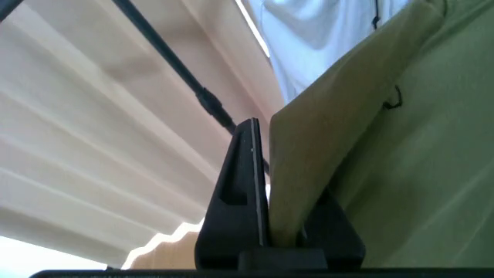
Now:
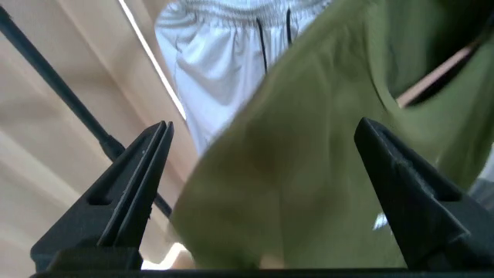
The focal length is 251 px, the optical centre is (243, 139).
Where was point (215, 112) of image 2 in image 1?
[306, 58]
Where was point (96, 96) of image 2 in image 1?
[189, 50]
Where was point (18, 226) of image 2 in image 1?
[143, 163]
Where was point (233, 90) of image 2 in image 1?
[329, 30]
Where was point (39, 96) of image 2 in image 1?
[144, 53]
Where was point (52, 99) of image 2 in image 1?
[154, 55]
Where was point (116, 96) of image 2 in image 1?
[207, 47]
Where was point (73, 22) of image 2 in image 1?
out of view
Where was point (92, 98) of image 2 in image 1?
[186, 51]
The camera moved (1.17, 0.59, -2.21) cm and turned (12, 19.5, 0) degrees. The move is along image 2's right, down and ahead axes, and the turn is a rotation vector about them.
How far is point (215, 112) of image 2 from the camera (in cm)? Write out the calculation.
In image 1: (306, 58)
Lens distortion: small
Without the rotation = (306, 58) rotated by (-12, -19.5, 0) degrees = (218, 115)
Disparity in x = 218 - 215 = 3 px, too small to triangulate
Estimated depth: about 60.1 cm
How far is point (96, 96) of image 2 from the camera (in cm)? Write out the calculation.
In image 1: (189, 50)
Lens distortion: small
Without the rotation = (189, 50) rotated by (-12, -19.5, 0) degrees = (94, 98)
Disparity in x = 94 - 96 = -2 px, too small to triangulate
Estimated depth: about 65.7 cm
